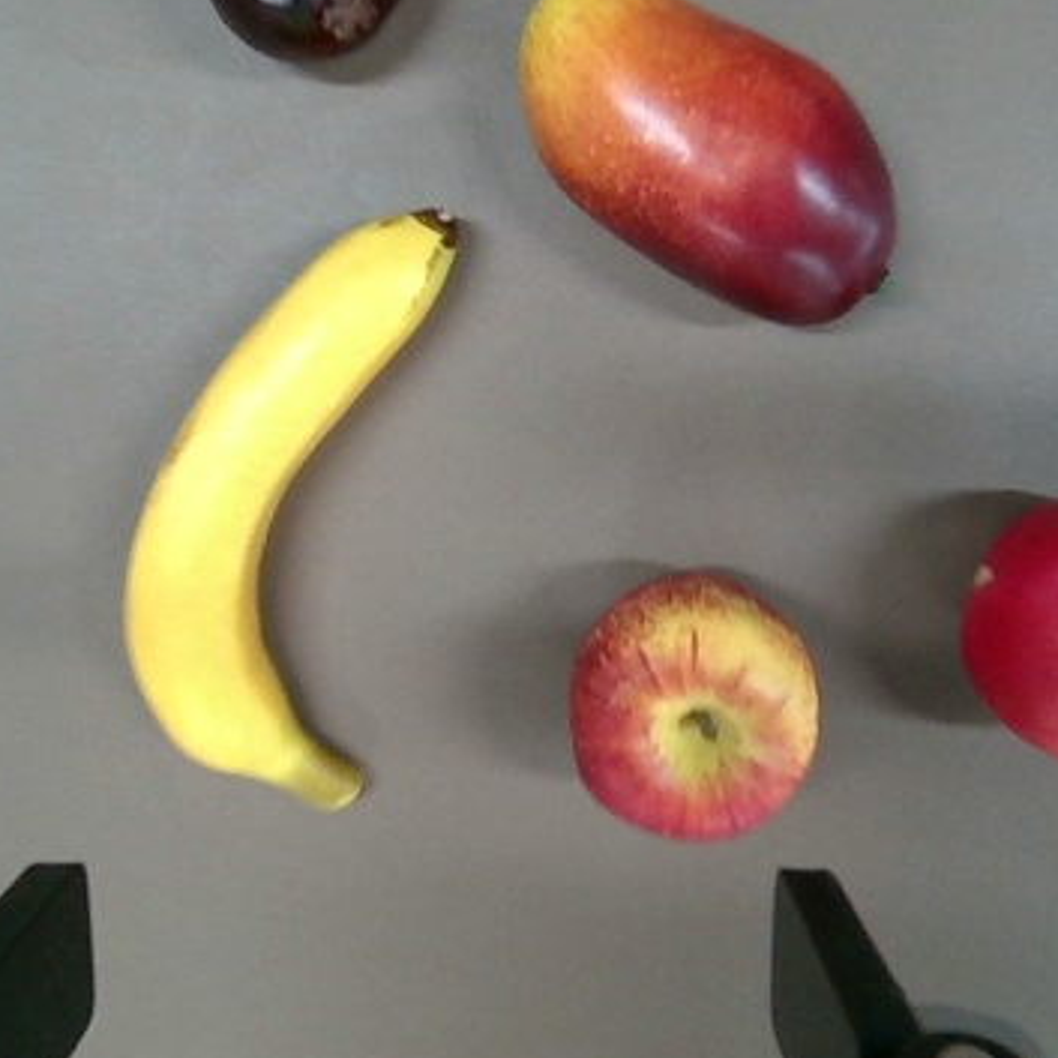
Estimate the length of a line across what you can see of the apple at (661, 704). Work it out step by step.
True span ~ 6.7 cm
Edge pixels: (570, 704), (816, 704)
Span in pixels = 816 - 570 = 246 px
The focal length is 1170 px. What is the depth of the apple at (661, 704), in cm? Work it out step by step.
Depth = focal length * true span / span in pixels = 1170 * 6.7 / 246 = 31.9 cm
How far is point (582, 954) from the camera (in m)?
0.396
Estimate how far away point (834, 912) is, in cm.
13.6
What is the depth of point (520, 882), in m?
0.393
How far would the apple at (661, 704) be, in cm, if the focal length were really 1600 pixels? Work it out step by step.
Depth = focal length * true span / span in pixels = 1600 * 6.7 / 246 = 43.6 cm
